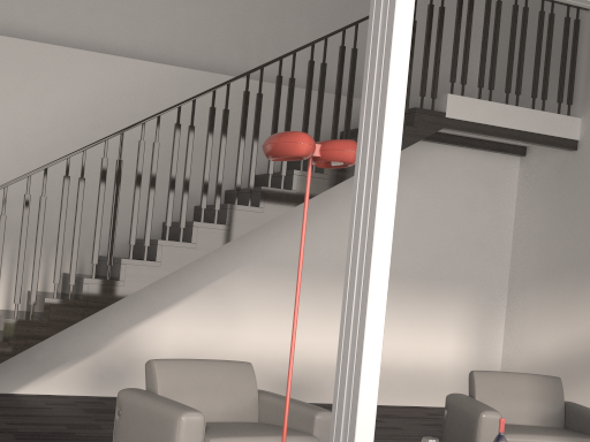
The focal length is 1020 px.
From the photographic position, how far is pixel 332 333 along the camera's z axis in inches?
390

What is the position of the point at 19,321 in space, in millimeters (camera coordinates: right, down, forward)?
(-2082, 767, 7889)

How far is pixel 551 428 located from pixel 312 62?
12.7ft

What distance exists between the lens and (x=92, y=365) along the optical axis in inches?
358

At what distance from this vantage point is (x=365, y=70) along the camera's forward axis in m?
2.77

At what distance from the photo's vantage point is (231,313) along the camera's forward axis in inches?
376

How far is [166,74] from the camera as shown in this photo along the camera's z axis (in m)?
9.35

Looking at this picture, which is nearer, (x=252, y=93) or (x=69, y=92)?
(x=69, y=92)

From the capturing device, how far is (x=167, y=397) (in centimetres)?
568

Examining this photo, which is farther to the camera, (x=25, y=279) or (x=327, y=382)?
(x=327, y=382)

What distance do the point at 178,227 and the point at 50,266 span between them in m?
1.16

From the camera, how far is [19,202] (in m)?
8.87

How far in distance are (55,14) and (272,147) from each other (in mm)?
6798

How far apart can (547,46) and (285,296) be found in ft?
11.4

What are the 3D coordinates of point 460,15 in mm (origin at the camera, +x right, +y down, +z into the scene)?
(1513, -1879, 9326)

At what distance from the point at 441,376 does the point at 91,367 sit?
3542mm

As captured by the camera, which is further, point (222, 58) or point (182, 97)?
point (222, 58)

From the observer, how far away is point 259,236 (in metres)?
9.66

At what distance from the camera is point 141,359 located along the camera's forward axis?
30.3ft

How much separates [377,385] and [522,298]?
806 cm

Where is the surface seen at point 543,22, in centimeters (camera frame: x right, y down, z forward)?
(237, -189, 966)

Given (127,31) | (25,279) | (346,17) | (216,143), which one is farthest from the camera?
(346,17)

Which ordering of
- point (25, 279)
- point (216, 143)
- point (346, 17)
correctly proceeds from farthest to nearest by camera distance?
point (346, 17) → point (216, 143) → point (25, 279)
